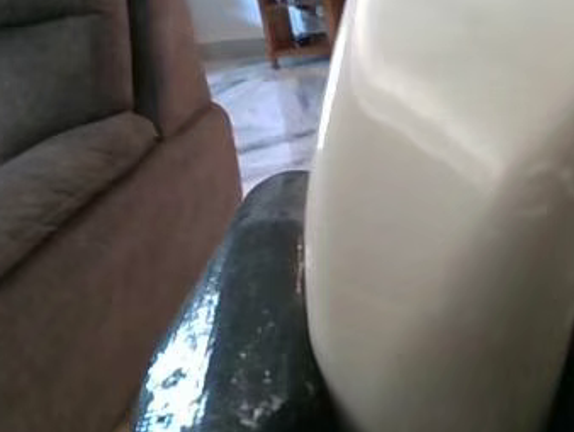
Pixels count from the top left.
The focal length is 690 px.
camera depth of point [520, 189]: 0.083 m
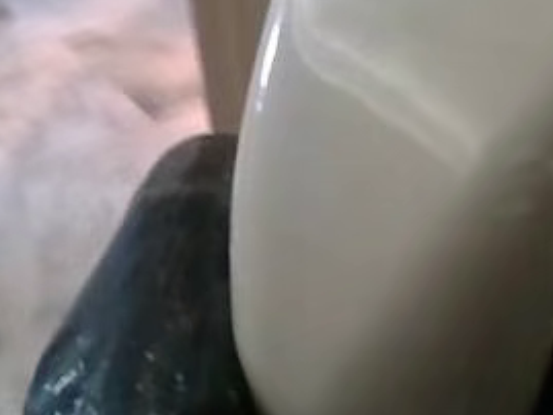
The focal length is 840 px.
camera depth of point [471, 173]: 0.074 m
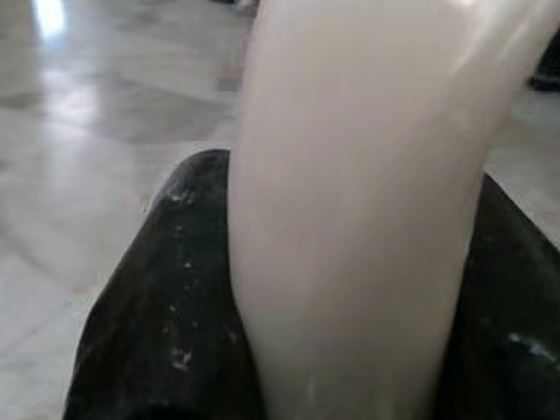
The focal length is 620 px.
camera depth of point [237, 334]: 0.064 m
